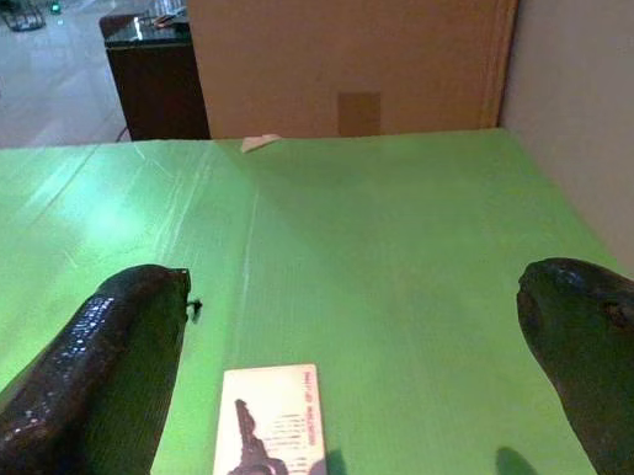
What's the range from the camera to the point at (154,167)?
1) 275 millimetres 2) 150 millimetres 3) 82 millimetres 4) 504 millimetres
4
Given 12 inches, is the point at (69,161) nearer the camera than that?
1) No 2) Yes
1
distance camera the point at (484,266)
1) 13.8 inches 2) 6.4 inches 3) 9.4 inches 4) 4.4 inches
1
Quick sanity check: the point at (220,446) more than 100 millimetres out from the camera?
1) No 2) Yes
2
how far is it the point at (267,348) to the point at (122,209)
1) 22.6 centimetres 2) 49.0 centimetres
1
